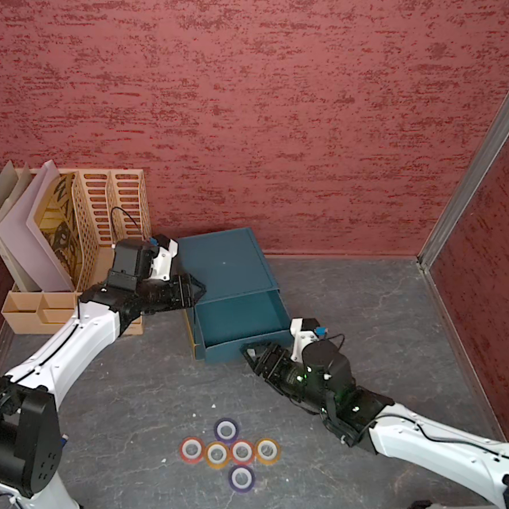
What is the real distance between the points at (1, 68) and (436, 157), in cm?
101.1
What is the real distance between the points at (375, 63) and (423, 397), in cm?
73.2
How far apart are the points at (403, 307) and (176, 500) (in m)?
0.762
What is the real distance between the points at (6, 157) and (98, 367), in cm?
56.4
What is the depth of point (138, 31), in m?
0.801
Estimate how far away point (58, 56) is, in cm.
83.8
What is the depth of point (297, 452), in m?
0.878
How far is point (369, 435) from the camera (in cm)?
59.5
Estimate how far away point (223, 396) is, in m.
0.957
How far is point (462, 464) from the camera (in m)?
0.489
